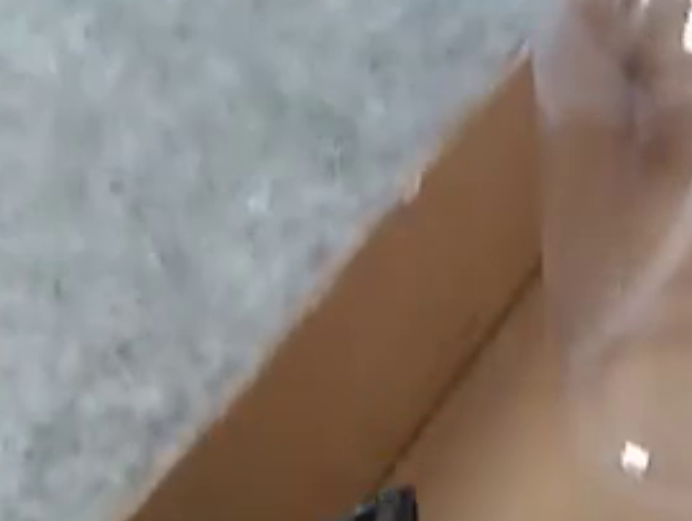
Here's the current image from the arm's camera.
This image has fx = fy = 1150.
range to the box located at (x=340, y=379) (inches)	6.3
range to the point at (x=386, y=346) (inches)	6.6
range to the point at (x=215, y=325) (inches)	8.0
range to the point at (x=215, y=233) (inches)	8.4
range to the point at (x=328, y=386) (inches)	6.2
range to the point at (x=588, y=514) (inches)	6.7
